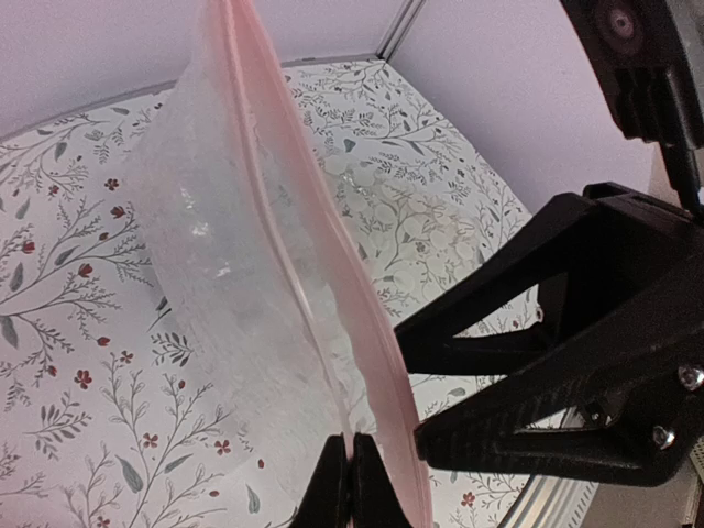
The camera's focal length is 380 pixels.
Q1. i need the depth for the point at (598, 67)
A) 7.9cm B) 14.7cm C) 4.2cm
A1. A

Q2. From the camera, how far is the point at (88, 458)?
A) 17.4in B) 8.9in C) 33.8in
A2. B

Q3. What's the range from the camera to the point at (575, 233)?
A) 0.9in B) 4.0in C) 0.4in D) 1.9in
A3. B

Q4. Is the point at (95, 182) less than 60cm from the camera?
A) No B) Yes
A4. B

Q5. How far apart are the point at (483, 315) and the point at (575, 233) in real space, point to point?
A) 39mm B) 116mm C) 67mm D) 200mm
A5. A

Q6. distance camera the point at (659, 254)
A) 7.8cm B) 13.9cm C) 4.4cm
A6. A

